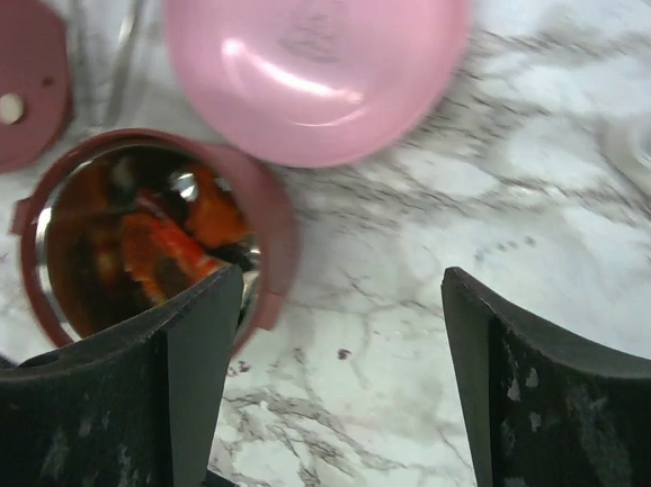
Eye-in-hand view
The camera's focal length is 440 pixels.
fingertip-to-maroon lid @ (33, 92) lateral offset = Left: 9.4 inches
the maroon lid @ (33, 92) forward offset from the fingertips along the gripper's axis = 8.1 inches
